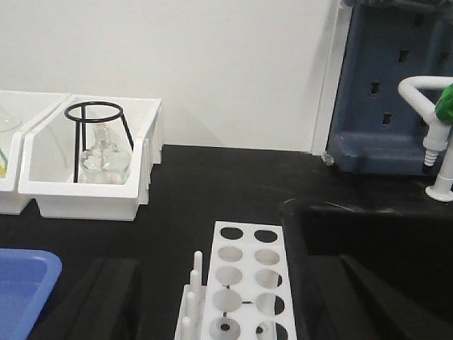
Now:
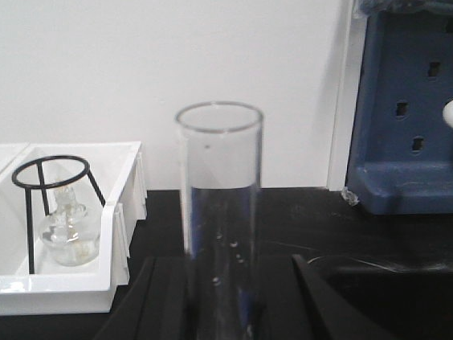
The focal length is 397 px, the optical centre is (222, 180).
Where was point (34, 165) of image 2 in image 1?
[79, 108]
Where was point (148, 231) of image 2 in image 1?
[162, 173]
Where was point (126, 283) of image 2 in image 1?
[146, 203]
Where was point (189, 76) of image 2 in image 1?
[204, 49]
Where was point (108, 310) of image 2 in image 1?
[132, 219]
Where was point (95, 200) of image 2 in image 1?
[124, 141]
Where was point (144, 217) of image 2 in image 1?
[159, 162]
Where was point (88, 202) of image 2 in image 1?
[119, 142]
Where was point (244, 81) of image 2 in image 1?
[248, 56]
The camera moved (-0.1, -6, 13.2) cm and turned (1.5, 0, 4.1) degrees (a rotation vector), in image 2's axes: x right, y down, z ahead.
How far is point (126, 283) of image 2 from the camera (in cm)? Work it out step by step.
In image 1: (146, 203)
Lens distortion: small
With the camera's turn undone = (146, 203) rotated by (-1.5, 0, -4.1) degrees = (148, 219)
Parallax in y = 219 − 283 = -64 px
Pixels from centre = 219 − 180 = 39 px
Depth = (focal length × move down − pixels from centre × move ahead) / parallax = (397 × (-6) − 39 × 13.2) / (-64) = (-2382 − 514.8) / (-64) = -2896.8 / (-64) = 45.3 cm
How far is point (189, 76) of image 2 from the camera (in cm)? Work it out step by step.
In image 1: (204, 49)
Lens distortion: small
With the camera's turn undone = (204, 49) rotated by (-1.5, 0, -4.1) degrees = (195, 62)
Parallax in y = 62 − 76 = -14 px
Pixels from centre = 62 − 180 = -118 px
Depth = (focal length × move down − pixels from centre × move ahead) / parallax = (397 × (-6) − (-118) × 13.2) / (-14) = (-2382 − (-1557.6)) / (-14) = -824.4 / (-14) = 58.9 cm
